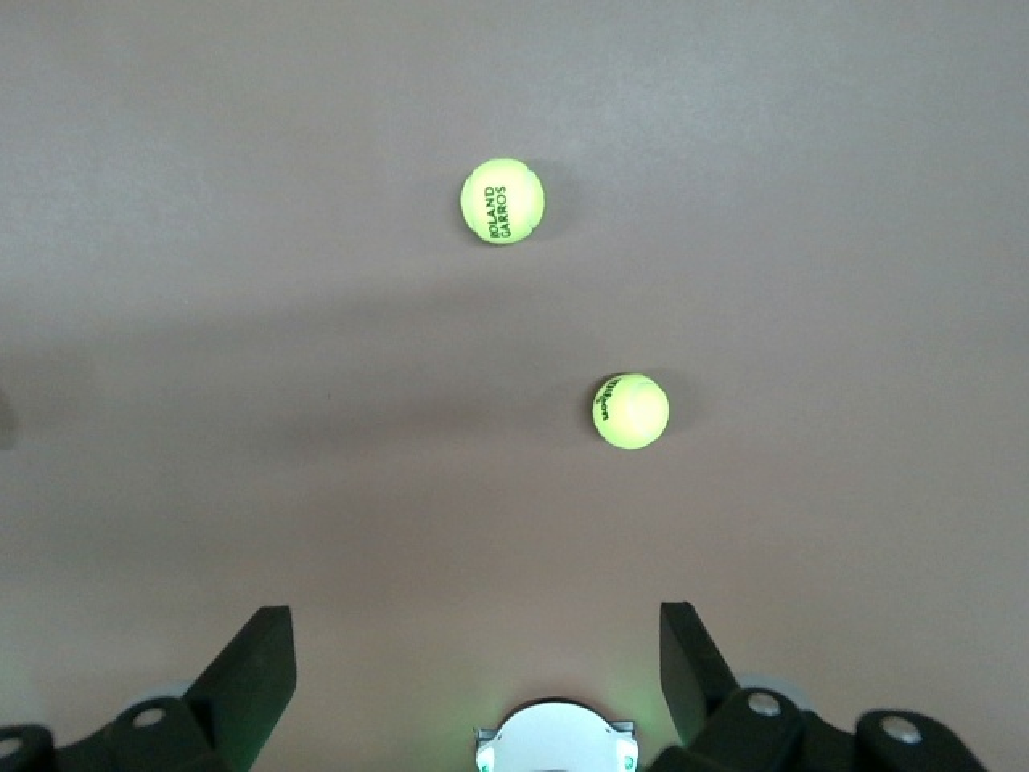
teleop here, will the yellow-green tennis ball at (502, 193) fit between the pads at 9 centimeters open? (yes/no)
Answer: yes
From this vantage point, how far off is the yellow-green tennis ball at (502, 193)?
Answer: 19.3 inches
